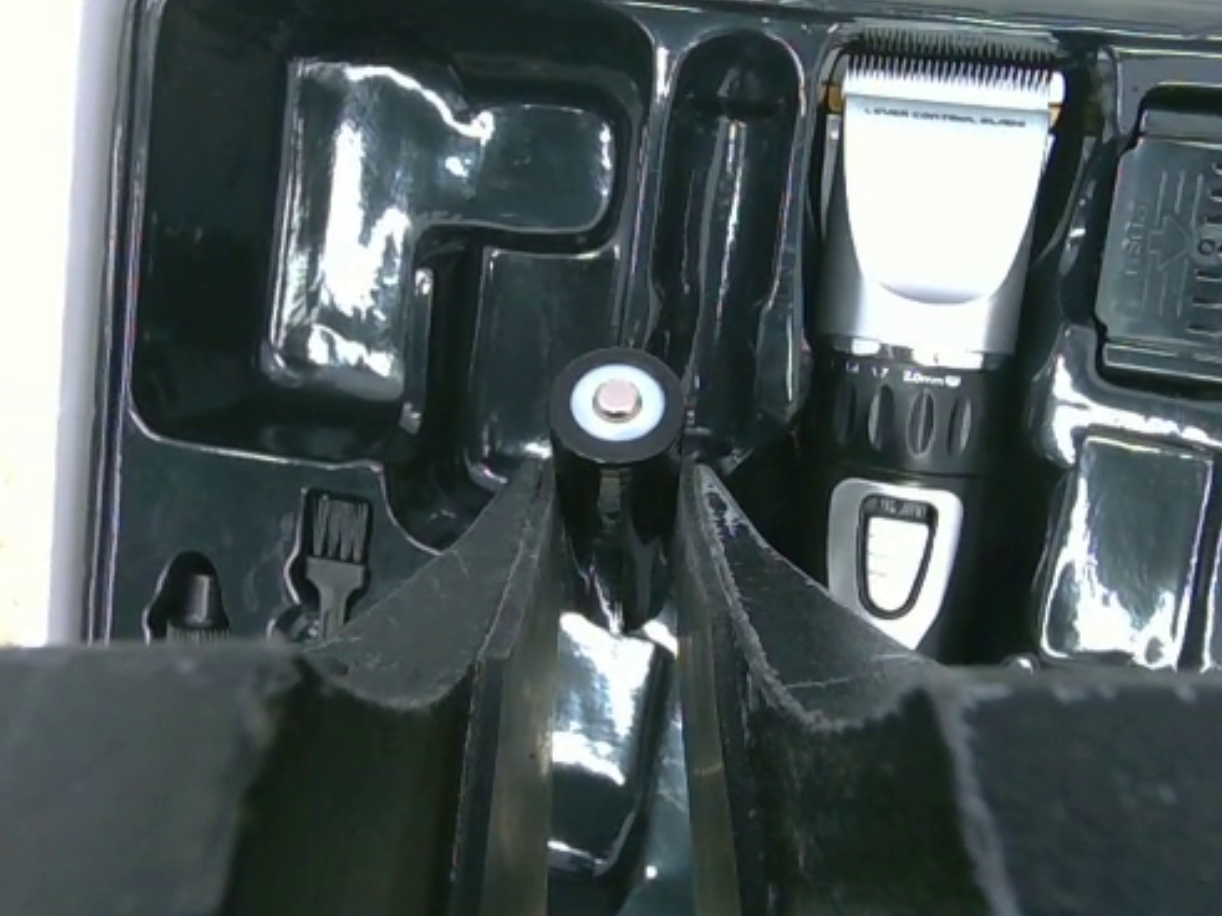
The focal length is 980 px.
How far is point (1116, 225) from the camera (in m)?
0.175
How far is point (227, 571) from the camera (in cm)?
20.1
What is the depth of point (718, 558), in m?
0.102
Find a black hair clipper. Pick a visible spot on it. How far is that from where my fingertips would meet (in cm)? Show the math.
Where the fingertips would meet: pixel (620, 482), depth ≈ 14.9 cm
Black hair clipper: pixel (939, 143), depth ≈ 18.4 cm
Ahead = object depth − fingertip depth = 18.4 − 14.9 = 3.5 cm
Right of the fingertips ≈ 6.0 cm
Down from the fingertips ≈ -6.0 cm
Straight-line distance = √(ahead² + right² + down²) = √(3.5² + 6.0² + (-6.0)²) = 9.2 cm
